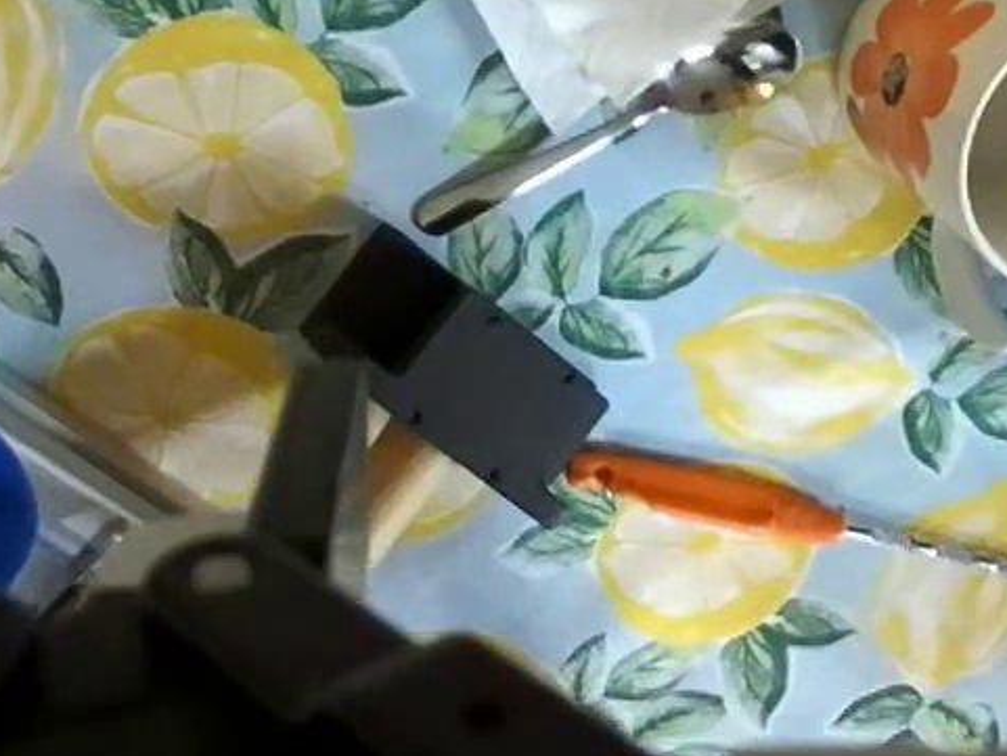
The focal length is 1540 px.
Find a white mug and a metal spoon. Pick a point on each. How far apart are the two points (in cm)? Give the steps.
White mug: pixel (978, 34), depth ≈ 41.2 cm
Metal spoon: pixel (727, 76), depth ≈ 46.8 cm
Difference across the image ≈ 5.9 cm
Depth difference = 46.8 − 41.2 = 5.6 cm
Distance = √(difference across the image² + depth difference²) = √(5.9² + 5.6²) = 8.1 cm
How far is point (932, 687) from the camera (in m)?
0.592
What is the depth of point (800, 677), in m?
0.581
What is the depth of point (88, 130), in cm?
47.1
